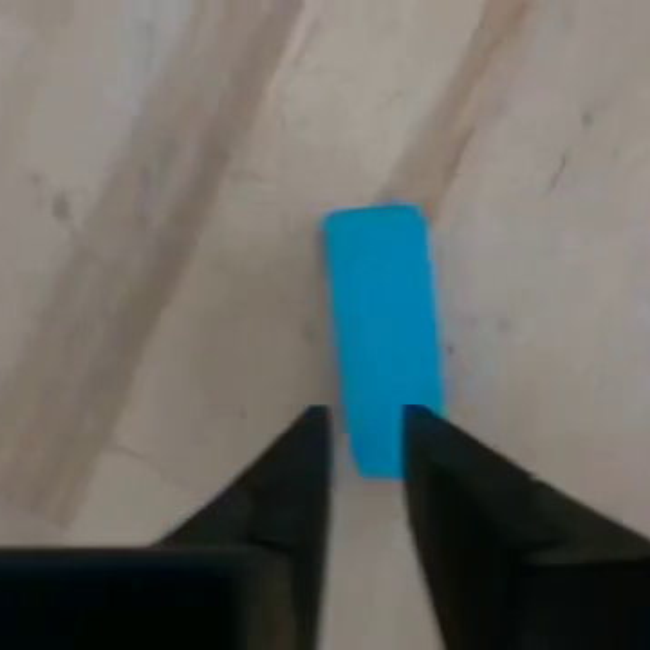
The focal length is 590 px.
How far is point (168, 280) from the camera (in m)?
0.133
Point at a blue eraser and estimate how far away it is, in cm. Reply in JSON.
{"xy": [374, 235], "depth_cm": 11.2}
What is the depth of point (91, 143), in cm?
13.0
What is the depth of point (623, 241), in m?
0.142
